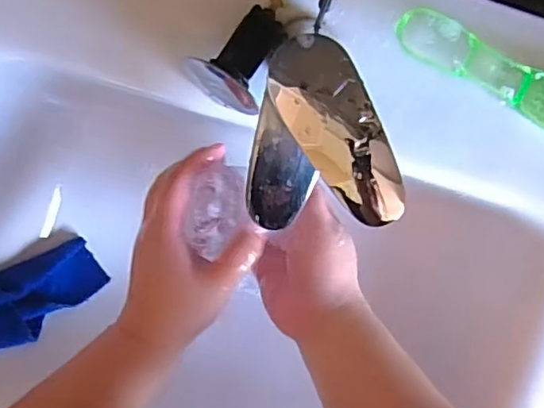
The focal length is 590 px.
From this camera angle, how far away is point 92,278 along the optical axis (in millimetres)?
524

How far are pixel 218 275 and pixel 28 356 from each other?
198 millimetres

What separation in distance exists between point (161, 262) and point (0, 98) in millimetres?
198

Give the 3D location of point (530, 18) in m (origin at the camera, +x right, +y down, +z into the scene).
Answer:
(0.190, -0.135, 0.430)

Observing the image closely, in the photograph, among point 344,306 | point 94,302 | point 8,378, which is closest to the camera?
point 344,306

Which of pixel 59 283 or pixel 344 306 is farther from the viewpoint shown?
pixel 59 283

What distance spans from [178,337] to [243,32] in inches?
8.29

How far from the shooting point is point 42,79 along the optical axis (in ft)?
1.586

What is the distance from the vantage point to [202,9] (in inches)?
16.92

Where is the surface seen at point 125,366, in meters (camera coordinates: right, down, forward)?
(-0.097, 0.109, 0.390)

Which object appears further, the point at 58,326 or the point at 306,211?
the point at 58,326

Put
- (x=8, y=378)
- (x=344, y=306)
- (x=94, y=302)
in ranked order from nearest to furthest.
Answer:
(x=344, y=306) < (x=8, y=378) < (x=94, y=302)

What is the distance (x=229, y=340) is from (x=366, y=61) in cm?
28.0

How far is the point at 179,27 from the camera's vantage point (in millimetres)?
438

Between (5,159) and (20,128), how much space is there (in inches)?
1.10

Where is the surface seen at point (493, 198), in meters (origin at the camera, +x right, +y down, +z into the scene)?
(0.174, -0.004, 0.457)

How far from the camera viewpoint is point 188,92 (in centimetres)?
43.4

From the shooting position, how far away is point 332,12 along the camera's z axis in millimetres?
419

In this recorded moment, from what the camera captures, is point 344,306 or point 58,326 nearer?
point 344,306

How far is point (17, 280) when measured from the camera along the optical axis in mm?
480

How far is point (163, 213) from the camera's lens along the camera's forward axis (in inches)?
15.78

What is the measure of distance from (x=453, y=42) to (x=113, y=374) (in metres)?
0.313

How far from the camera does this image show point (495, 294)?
0.467 metres
